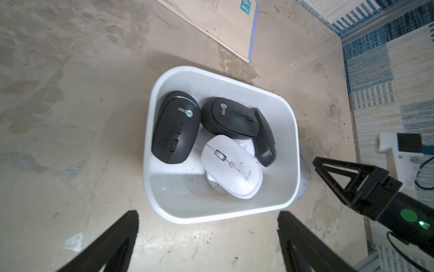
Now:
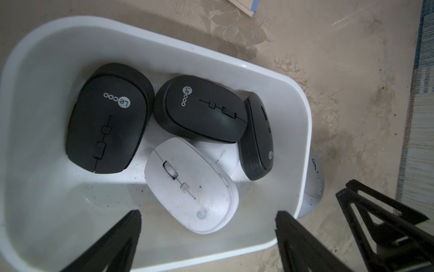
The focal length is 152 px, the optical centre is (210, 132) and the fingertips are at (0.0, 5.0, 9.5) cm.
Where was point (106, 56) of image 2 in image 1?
[179, 87]
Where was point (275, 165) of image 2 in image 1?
[277, 155]
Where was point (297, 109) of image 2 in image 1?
[286, 115]
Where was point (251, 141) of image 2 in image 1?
[262, 137]
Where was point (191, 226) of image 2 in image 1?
[237, 192]
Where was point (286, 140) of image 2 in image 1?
[282, 137]
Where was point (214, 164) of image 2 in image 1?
[245, 150]
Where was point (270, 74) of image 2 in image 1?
[269, 94]
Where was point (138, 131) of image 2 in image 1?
[194, 134]
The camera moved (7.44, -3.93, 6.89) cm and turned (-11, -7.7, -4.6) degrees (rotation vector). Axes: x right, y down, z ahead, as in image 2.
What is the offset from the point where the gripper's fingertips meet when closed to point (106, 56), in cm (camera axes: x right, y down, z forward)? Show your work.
Match in image 1: (179, 87)
Lens distortion: small
With the camera's turn undone = (179, 87) rotated by (11, 7.7, 4.6) degrees = (203, 52)
Parallax in x = 203 − 106 = 97 px
Pixels from centre = 203 − 210 = -7 px
Depth = (focal length × move right − pixels from centre × move ahead) / parallax = (152 × 7.44 − (-7) × 6.89) / 97 = (1130.88 − (-48.23)) / 97 = 1179.11 / 97 = 12.2 cm
Right of the camera ≈ -8.3 cm
Down from the camera ≈ -5.7 cm
Offset = (right, down, depth) − fingertips = (-8.3, -5.7, 12.2) − (0.0, 5.0, 9.5) = (-8.3, -10.7, 2.7) cm
Between the fingers? no
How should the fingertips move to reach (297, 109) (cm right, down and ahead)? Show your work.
Match in image 1: (286, 115)
Lens distortion: small
With the camera's turn undone = (286, 115) rotated by (11, 7.7, 4.6) degrees = (320, 90)
Parallax in x = 320 − 297 = 23 px
Pixels from centre = 320 − 210 = 110 px
Depth = (focal length × move right − pixels from centre × move ahead) / parallax = (152 × 7.44 − 110 × 6.89) / 23 = (1130.88 − 757.9) / 23 = 372.98 / 23 = 16.2 cm
Right of the camera ≈ 9.3 cm
Down from the camera ≈ -2.3 cm
Offset = (right, down, depth) − fingertips = (9.3, -2.3, 16.2) − (0.0, 5.0, 9.5) = (9.3, -7.3, 6.7) cm
Between the fingers? no
